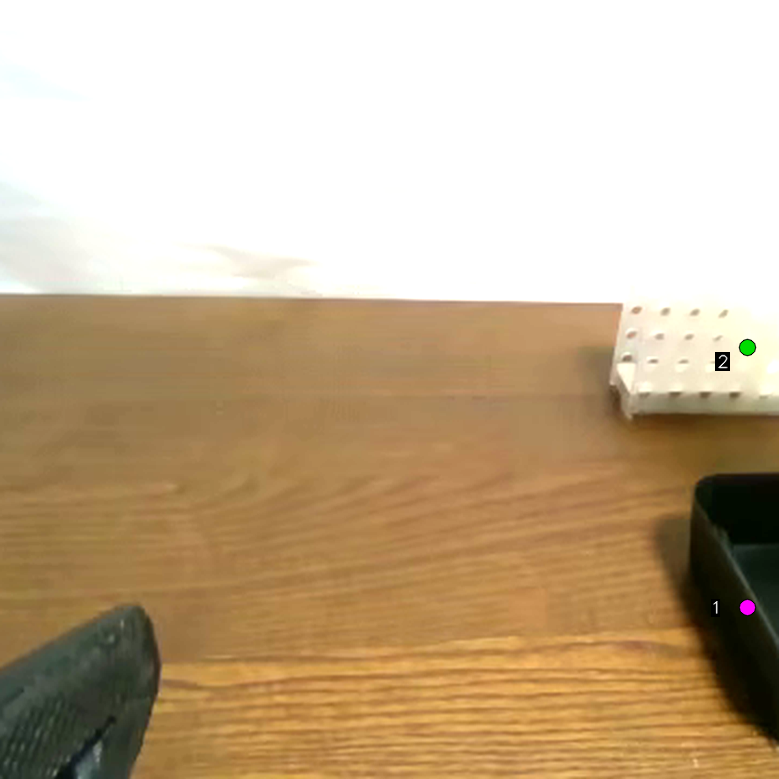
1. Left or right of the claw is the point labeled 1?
right
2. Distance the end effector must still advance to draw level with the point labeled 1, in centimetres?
15.7 cm
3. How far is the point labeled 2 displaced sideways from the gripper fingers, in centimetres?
right by 16.4 cm
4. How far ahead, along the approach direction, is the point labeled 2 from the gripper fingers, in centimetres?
38.3 cm
